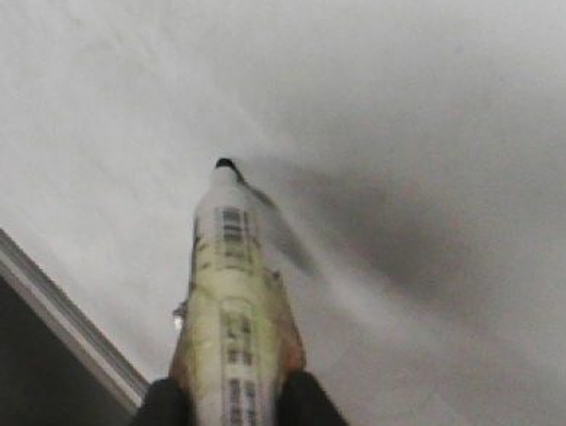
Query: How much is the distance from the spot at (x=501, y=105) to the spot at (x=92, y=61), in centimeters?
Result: 12.1 centimeters
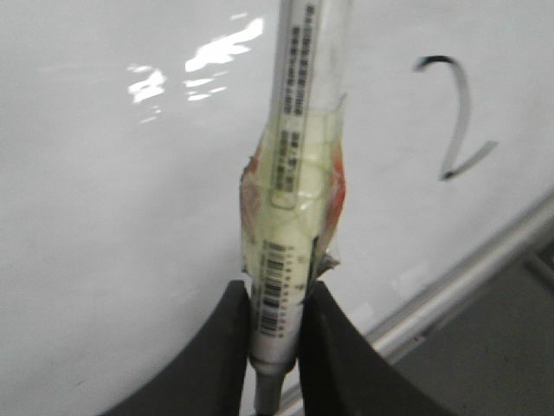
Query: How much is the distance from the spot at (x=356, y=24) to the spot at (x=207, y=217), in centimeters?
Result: 10.9 centimeters
